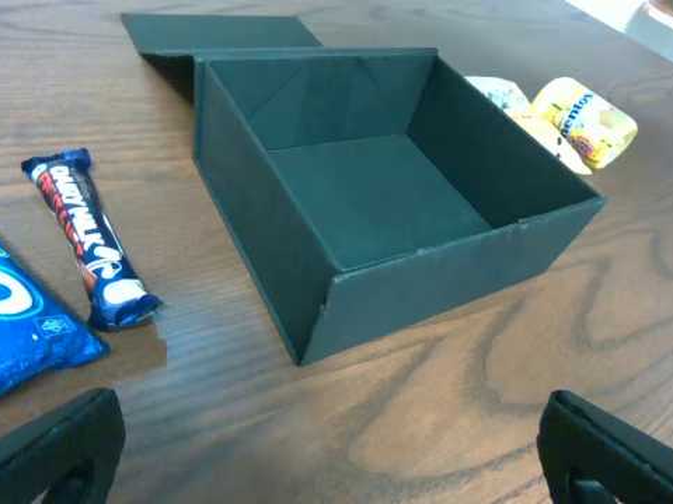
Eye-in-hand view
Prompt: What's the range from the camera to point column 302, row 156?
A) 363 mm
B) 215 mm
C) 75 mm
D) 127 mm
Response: A

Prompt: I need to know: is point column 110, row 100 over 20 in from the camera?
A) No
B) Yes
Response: A

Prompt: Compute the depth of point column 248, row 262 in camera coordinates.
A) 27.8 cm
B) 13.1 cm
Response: A

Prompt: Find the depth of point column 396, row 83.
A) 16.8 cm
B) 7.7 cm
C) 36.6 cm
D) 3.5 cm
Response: C

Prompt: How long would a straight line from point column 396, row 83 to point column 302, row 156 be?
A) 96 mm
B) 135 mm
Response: A

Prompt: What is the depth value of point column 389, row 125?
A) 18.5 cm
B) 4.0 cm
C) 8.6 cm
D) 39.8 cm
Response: D

